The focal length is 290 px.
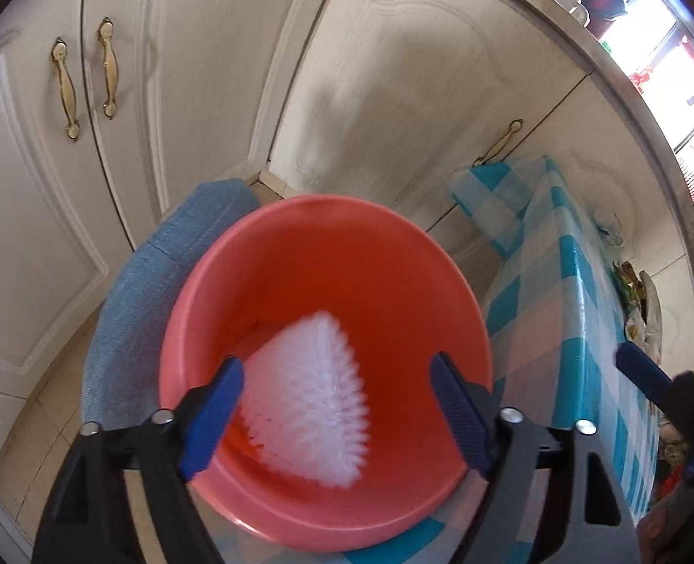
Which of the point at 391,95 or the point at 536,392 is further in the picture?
the point at 391,95

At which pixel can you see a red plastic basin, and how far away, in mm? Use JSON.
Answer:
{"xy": [387, 267], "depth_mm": 234}

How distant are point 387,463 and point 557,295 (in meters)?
0.18

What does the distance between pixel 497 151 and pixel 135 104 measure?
535 mm

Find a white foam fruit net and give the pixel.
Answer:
(308, 398)

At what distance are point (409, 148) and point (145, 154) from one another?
44.7 cm

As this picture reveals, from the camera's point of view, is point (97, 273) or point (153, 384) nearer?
point (153, 384)

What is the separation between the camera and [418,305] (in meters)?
0.24

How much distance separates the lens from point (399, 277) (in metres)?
0.24

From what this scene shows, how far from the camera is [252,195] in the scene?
0.24 metres

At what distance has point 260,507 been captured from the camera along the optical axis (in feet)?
0.30

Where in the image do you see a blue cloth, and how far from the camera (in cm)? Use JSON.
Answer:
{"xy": [155, 305], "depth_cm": 14.6}

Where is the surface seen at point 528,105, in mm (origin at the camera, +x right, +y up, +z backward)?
(285, 271, -311)

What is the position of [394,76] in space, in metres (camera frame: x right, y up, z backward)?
(0.084, 0.351, -0.390)

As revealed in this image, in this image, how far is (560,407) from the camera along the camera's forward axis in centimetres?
10.1

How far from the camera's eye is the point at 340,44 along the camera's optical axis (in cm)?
38.1

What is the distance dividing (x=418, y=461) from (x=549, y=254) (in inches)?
7.72

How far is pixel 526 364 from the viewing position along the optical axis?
0.15 m

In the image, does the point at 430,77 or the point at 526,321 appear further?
the point at 430,77

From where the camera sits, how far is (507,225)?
41.7 cm
